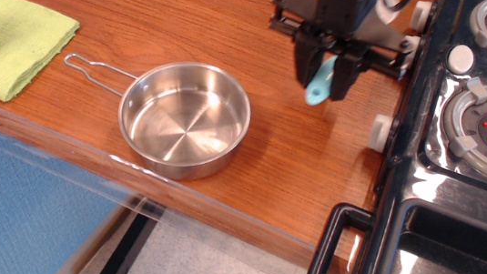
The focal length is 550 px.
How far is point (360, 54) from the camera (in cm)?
37.4
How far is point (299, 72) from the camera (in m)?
0.414
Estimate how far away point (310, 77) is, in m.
0.424
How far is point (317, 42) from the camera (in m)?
0.396
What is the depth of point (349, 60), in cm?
37.6
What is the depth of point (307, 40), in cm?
38.8
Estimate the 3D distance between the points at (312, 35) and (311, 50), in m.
0.011
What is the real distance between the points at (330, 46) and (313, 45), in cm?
1.2
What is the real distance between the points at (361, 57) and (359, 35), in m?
0.016
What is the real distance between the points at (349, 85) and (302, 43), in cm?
4.4
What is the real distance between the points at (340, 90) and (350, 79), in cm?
1.7
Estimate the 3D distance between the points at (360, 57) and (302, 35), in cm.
4.3
